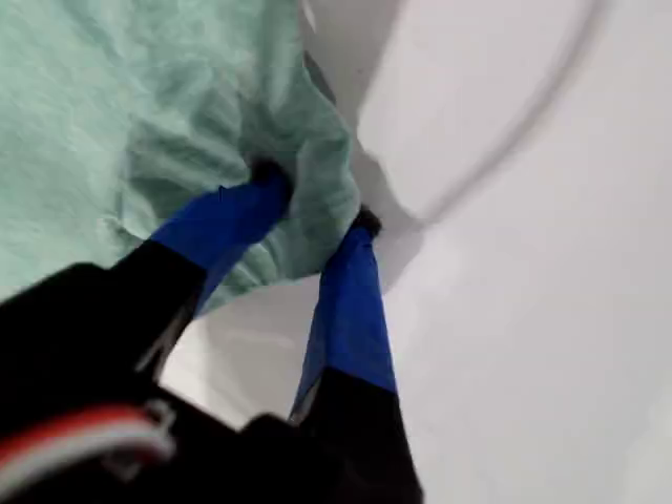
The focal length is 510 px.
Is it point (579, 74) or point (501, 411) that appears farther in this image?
point (501, 411)

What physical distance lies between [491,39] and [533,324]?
0.305 feet

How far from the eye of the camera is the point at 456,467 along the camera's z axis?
214mm

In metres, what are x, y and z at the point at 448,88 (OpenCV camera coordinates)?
(0.033, -0.046, 0.146)

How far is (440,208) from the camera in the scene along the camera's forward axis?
6.43 inches

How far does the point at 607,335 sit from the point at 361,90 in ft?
0.37

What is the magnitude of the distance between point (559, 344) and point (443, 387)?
0.04 meters

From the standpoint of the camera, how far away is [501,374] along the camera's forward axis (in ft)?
0.61

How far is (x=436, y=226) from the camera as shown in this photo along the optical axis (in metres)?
0.17

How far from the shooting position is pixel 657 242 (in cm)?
15.3

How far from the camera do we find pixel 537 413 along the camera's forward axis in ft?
0.63

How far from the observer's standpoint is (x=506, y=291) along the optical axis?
6.75 inches

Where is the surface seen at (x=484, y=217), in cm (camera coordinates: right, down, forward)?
(4.7, -1.1, 16.1)

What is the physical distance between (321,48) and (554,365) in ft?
0.43

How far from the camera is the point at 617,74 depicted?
136 mm

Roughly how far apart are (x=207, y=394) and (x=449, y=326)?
114 millimetres

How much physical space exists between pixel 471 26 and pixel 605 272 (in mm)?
85

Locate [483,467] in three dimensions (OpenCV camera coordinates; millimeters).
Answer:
(61, 87, 210)

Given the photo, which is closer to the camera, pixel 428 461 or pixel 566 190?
pixel 566 190

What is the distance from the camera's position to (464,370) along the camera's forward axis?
190mm
